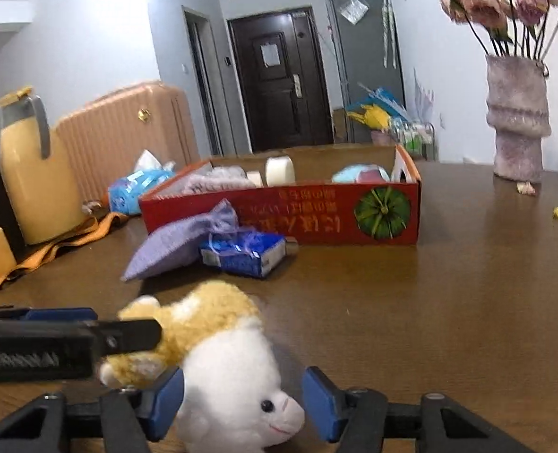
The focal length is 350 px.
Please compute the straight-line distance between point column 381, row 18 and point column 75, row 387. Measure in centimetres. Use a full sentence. Point column 381, row 18 and point column 75, row 387 are 326.9cm apart.
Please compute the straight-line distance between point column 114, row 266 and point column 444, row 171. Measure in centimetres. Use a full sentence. Point column 114, row 266 and point column 444, row 171 are 60.0cm apart.
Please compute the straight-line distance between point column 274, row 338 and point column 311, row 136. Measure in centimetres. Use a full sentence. Point column 274, row 338 and point column 311, row 136 are 481.6cm apart.
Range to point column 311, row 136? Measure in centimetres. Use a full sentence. The depth of point column 311, row 136 is 484.3cm.
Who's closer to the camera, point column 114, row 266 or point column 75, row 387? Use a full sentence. Between point column 114, row 266 and point column 75, row 387, the one more in the foreground is point column 75, row 387.
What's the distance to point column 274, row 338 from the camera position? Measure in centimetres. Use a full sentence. The image puts point column 274, row 338 at a depth of 24.7cm.
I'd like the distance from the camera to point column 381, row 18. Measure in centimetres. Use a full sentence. Along the camera's viewing axis, point column 381, row 18 is 259.6cm out.
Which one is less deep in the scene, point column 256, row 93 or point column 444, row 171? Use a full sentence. Of point column 256, row 93 and point column 444, row 171, the camera is closer to point column 444, row 171.
